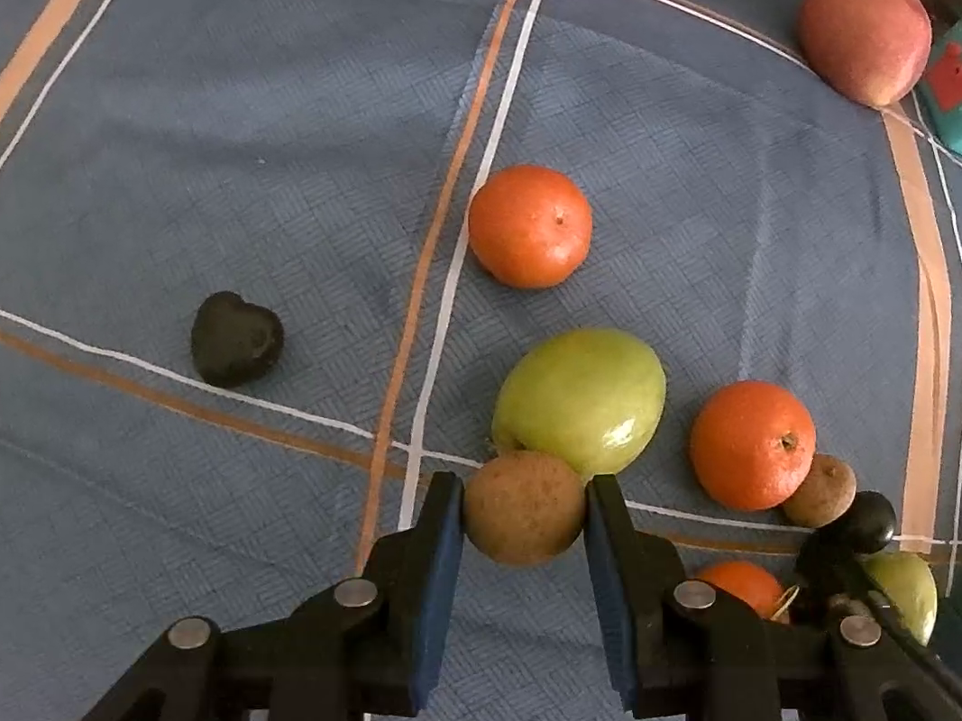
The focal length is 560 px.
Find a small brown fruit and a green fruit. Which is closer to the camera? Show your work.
Small brown fruit: pixel (524, 509), depth ≈ 11.1 cm
Green fruit: pixel (581, 399), depth ≈ 13.6 cm
Comparison: 11.1 < 13.6
Answer: small brown fruit
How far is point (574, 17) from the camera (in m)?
0.21
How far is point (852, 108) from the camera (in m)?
0.23
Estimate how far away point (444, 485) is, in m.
0.11
